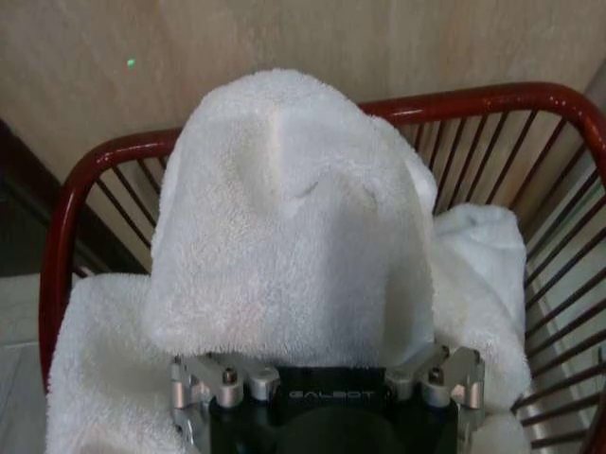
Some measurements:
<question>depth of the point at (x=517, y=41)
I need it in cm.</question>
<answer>23.6 cm</answer>
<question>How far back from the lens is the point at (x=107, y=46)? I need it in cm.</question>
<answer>21.7 cm</answer>
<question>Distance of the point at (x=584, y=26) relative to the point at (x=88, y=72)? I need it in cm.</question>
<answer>37.6 cm</answer>
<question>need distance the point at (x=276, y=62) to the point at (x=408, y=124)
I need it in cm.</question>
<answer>11.1 cm</answer>
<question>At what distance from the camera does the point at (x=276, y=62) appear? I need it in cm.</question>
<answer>23.5 cm</answer>
